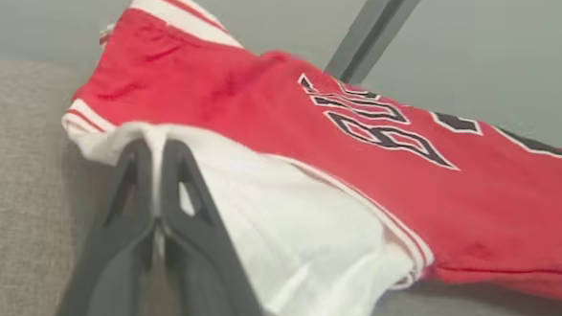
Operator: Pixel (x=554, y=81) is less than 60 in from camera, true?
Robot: Yes
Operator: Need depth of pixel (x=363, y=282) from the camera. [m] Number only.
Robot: 0.156
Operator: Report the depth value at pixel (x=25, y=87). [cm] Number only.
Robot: 21.5
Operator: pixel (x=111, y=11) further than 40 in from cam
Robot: No
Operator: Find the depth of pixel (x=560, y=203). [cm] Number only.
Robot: 26.7
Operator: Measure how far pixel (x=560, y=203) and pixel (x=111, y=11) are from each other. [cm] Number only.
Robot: 43.5
